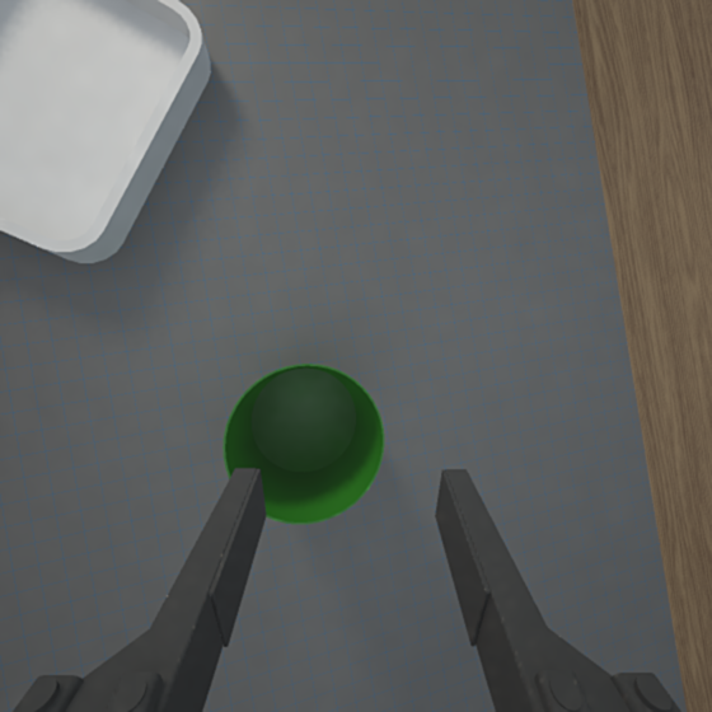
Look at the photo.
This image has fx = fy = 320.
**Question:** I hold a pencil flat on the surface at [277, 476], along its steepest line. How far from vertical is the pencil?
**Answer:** 3°

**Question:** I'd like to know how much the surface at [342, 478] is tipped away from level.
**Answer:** 88°

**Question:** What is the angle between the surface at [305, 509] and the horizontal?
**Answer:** 89°

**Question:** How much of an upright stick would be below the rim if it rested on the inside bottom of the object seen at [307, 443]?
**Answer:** 8.4 cm

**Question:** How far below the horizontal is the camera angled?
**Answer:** 80°

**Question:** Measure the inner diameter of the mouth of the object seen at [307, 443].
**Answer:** 9.6 cm

